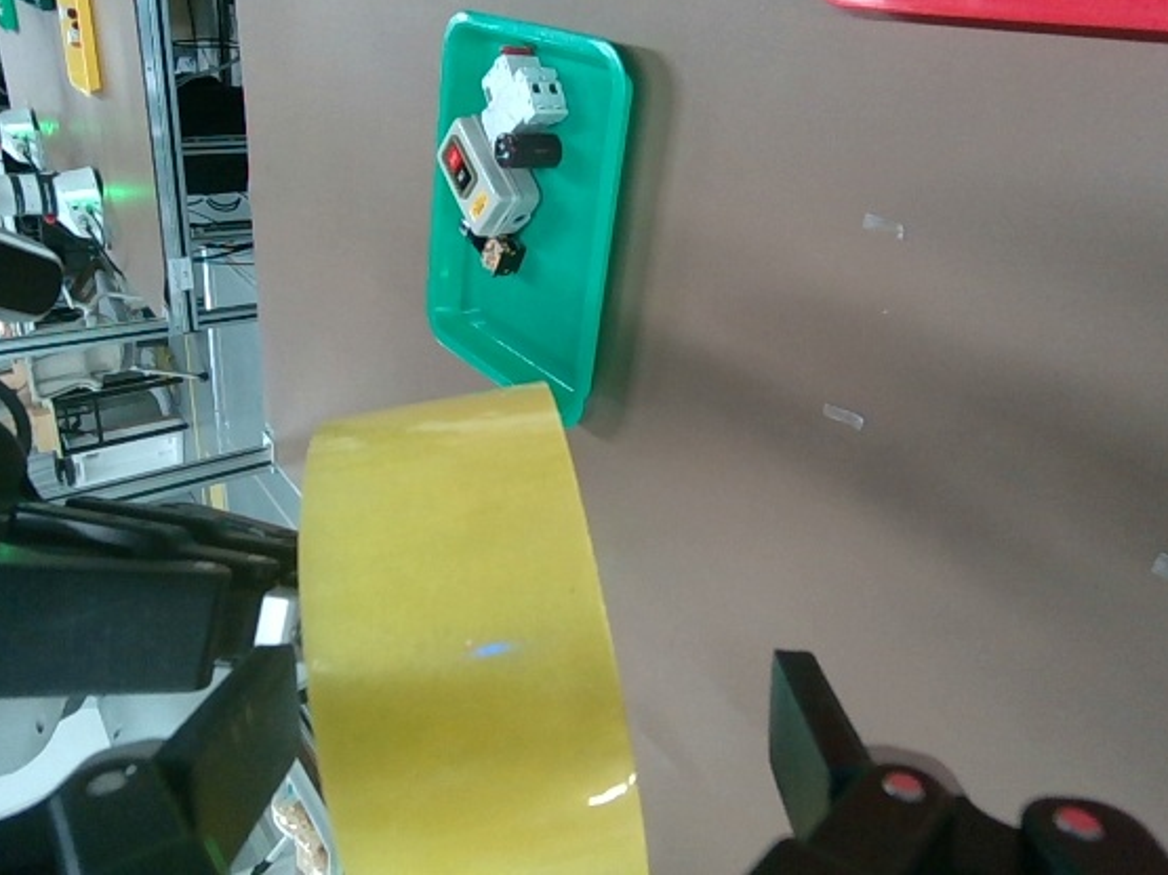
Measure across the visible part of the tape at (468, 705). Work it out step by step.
True span ≈ 5.6 cm
Opposite edges: (309, 675), (606, 625)
Span in the image = √((606 − 309)² + (675 − 625)²) = 301 px
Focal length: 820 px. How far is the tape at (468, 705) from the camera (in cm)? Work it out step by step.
Depth = focal length × true span / span in the image = 820 × 5.6 / 301 = 15.3 cm
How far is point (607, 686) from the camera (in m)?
0.153
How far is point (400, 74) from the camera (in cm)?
91.2
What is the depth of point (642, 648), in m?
0.763
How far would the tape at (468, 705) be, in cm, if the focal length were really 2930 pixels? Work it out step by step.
Depth = focal length × true span / span in the image = 2930 × 5.6 / 301 = 54.5 cm
